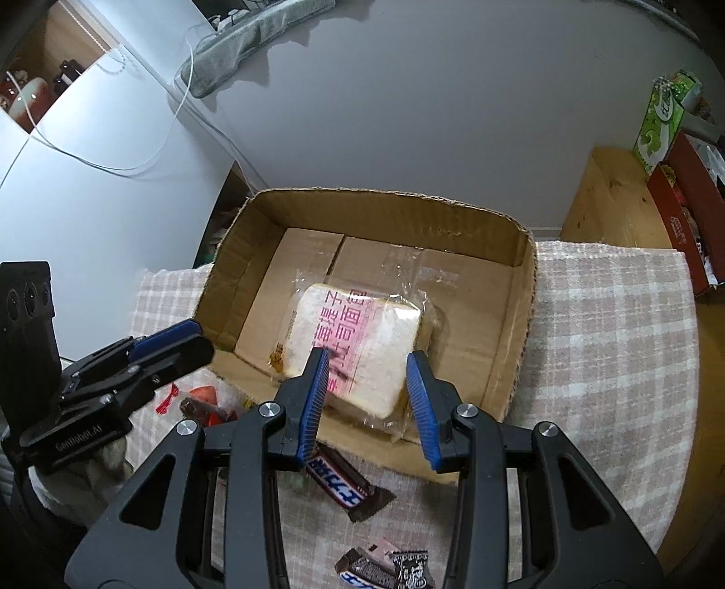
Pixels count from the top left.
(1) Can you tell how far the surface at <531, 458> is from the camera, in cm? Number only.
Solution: 6.2
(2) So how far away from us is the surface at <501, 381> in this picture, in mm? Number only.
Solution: 152
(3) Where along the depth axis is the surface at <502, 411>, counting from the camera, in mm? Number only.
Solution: 124
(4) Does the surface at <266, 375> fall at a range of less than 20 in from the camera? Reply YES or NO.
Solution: YES
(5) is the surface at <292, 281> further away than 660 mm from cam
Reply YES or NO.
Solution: NO
